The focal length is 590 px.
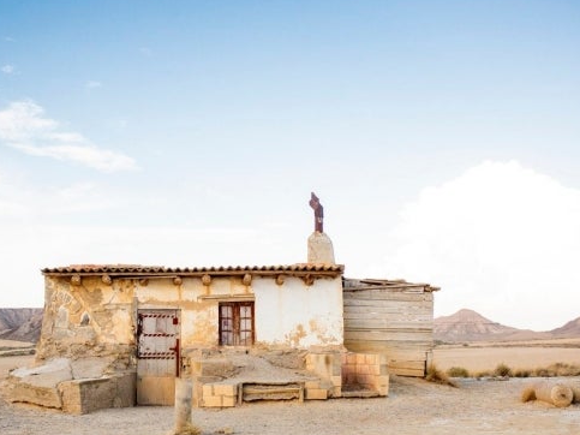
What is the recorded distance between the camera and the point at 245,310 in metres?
14.9

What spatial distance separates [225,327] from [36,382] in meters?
4.51

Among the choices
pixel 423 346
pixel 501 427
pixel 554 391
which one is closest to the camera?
pixel 501 427

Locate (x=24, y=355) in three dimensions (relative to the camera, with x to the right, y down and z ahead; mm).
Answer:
(-17290, 8983, 38008)

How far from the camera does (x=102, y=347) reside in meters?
14.2

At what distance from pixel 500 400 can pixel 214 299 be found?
699 cm

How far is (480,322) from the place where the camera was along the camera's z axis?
7878 cm

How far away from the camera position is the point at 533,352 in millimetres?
37769

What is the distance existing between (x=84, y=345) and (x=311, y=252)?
6.97 metres

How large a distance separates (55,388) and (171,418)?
2.82 meters

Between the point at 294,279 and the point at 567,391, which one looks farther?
the point at 294,279

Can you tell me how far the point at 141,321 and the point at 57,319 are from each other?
6.92ft

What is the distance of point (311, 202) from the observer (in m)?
18.6

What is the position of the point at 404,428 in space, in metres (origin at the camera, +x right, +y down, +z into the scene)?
(1.81, 3.37, 9.44)

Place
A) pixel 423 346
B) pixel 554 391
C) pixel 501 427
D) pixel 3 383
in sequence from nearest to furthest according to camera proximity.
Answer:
pixel 501 427
pixel 554 391
pixel 3 383
pixel 423 346

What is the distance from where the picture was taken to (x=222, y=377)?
13.1m

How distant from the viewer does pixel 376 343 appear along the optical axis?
646 inches

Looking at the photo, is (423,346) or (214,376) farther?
(423,346)

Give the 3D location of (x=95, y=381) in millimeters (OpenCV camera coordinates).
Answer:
(-4104, 3466, 12335)

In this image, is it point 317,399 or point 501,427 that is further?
point 317,399

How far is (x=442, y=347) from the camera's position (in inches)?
1853

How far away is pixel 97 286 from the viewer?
48.2ft

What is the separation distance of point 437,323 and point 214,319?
2709 inches
